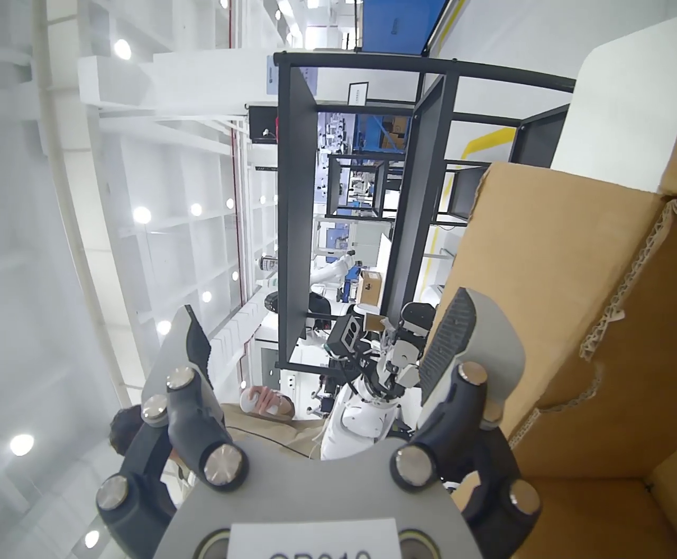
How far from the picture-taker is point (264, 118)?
3.048m

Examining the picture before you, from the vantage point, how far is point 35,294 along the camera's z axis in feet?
8.744

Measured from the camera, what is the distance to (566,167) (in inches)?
13.34

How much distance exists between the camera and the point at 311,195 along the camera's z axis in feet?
2.674

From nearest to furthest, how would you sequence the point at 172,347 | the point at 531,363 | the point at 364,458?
the point at 364,458 < the point at 172,347 < the point at 531,363

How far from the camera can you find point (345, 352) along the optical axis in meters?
0.399

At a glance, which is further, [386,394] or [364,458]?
[386,394]

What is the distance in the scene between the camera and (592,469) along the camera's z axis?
0.182 m

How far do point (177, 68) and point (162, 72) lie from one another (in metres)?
0.212

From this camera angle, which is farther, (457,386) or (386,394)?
(386,394)

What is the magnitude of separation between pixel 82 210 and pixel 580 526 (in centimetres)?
424.1

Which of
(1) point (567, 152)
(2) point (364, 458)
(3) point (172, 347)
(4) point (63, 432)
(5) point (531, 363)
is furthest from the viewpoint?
(4) point (63, 432)

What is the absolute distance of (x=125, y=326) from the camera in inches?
135.95

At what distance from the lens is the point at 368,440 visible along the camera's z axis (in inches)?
18.39

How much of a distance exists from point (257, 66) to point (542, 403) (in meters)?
3.742

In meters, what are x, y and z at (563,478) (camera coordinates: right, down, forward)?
(0.194, 0.158, 0.191)

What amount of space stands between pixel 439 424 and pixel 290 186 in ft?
2.009

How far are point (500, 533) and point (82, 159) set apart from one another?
409.4 cm

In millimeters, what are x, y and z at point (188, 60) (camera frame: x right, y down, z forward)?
(-1599, -2600, 2819)

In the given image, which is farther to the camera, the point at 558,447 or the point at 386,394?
the point at 386,394

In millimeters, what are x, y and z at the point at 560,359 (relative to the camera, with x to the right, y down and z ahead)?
(139, 45, 144)

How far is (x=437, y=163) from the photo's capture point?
1.752 feet

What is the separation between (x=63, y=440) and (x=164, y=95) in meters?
4.459
